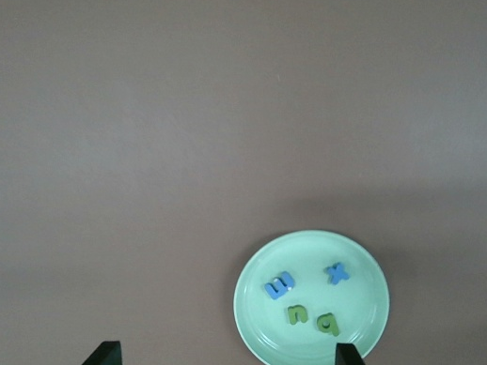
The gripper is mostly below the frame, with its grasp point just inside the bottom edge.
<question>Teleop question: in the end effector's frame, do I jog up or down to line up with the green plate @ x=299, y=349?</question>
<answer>In the end effector's frame, the vertical direction toward the green plate @ x=299, y=349 is down.</answer>
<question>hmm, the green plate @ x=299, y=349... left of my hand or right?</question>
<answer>Right.</answer>
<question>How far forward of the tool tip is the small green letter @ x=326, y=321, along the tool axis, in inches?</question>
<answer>Estimated 12.7 in.</answer>
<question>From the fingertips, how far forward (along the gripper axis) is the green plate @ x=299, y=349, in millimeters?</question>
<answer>About 329 mm.</answer>
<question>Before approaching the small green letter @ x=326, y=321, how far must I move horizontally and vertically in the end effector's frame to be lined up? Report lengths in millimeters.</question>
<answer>Shift 112 mm to the right and 96 mm down.</answer>
